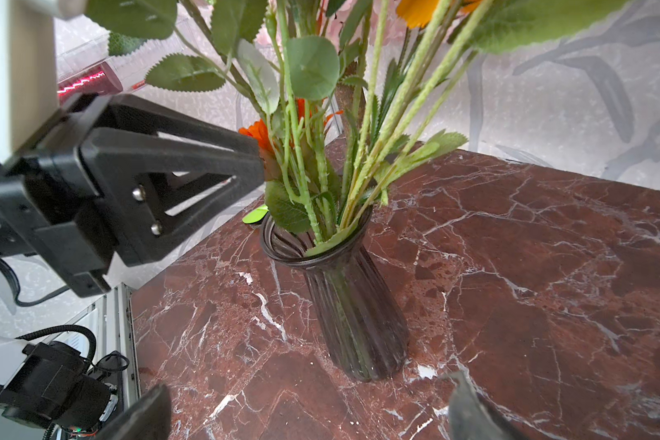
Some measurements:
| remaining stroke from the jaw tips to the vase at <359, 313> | 142mm. |
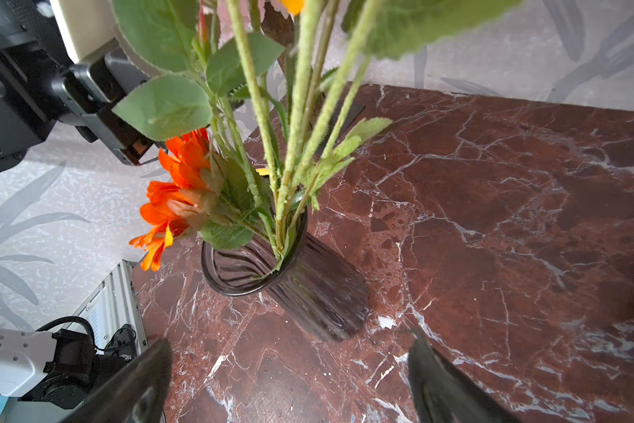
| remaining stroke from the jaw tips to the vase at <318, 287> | 109mm. |
